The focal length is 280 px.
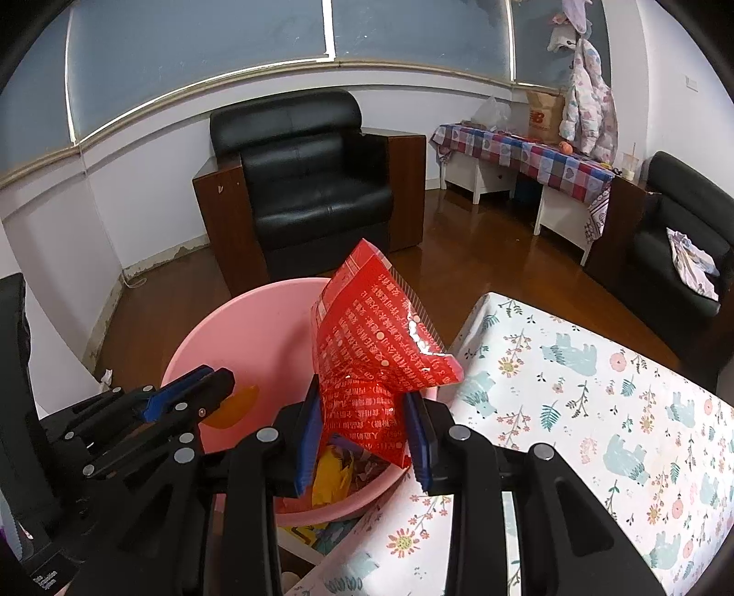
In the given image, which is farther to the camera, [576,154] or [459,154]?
[459,154]

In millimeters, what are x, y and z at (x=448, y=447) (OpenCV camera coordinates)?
(24, 39, 71)

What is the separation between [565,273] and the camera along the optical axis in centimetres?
111.3

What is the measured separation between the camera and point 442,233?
1.43 metres

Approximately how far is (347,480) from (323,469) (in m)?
0.03

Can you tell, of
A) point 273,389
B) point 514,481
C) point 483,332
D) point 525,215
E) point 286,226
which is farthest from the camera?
point 525,215

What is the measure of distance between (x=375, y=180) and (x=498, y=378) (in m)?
1.06

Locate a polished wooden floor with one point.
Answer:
(459, 256)

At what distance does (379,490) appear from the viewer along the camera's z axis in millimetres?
130

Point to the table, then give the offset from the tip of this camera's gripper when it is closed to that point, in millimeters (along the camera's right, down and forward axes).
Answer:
(597,389), offset (217, 37, 61)

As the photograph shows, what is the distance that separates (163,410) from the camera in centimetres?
11.1

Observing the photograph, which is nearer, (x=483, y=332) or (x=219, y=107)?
(x=483, y=332)

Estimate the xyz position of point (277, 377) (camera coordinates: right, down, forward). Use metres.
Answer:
(-0.099, 0.075, 0.305)

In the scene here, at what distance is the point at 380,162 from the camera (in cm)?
100.7

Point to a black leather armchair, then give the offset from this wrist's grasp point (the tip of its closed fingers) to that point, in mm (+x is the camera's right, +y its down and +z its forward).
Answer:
(317, 184), offset (-199, -574, 976)

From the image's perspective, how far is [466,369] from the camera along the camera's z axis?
22.6 cm

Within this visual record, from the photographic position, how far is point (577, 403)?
0.609 feet

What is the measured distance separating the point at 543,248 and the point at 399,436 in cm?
157.0

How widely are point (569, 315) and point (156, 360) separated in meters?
1.64

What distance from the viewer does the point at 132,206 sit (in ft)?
3.77

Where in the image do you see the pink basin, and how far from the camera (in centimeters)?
(239, 339), 26.8 centimeters

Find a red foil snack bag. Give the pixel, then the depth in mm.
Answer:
(376, 352), 96 mm
